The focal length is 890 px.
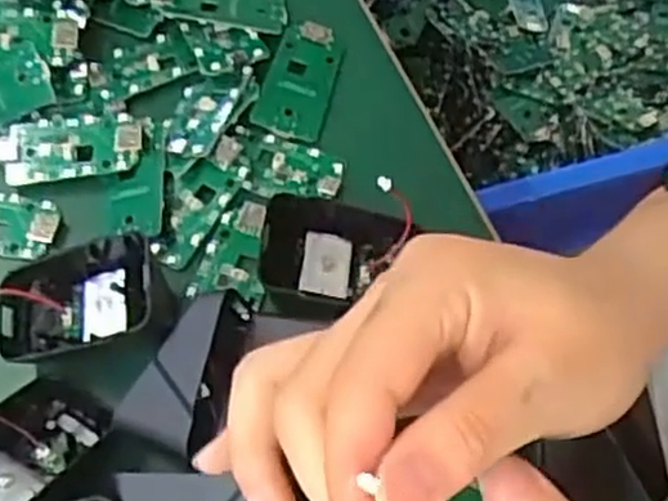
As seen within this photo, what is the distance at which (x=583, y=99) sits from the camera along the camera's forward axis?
753 millimetres

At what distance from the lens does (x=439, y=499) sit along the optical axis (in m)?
0.205

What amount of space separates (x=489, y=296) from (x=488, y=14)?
0.646 m

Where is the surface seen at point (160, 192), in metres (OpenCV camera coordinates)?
(-0.077, -0.025, 0.402)

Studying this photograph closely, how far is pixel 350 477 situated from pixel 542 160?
58.0 cm

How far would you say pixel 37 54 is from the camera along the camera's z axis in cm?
42.9

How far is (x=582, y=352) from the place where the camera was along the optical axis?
9.32 inches

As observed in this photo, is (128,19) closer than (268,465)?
No

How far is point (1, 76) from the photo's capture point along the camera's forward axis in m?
0.425

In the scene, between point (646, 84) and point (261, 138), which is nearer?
point (261, 138)

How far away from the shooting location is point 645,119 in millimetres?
732

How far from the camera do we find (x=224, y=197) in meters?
0.401

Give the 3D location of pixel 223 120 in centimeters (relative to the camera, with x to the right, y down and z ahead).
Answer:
(-5.0, -5.9, 41.3)

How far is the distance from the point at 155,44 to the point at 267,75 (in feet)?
0.205

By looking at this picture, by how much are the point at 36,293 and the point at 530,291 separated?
0.729 feet

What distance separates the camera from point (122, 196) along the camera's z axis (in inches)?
15.91

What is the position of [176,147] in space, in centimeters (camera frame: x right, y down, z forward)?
(-7.0, -4.6, 40.7)

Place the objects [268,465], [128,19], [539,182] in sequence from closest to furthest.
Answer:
[268,465]
[128,19]
[539,182]

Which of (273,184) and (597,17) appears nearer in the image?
(273,184)

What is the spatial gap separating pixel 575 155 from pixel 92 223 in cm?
44.2

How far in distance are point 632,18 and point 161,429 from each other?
0.648 m

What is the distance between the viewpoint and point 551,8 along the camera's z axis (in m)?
0.820

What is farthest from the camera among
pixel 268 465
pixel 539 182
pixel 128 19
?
pixel 539 182
